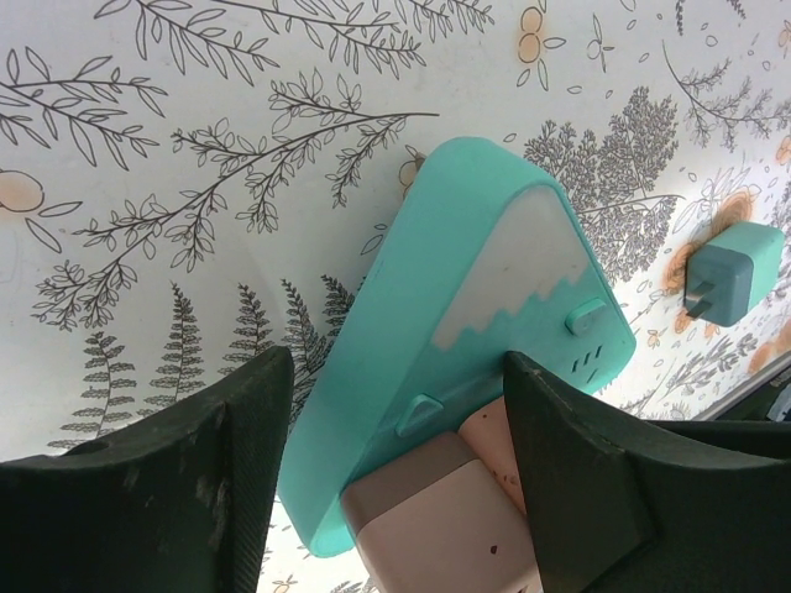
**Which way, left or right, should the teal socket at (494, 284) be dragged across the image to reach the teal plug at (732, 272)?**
right

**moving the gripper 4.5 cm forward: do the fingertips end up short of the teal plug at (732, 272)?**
Yep.

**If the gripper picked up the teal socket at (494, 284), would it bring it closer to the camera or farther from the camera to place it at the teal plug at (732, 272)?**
farther

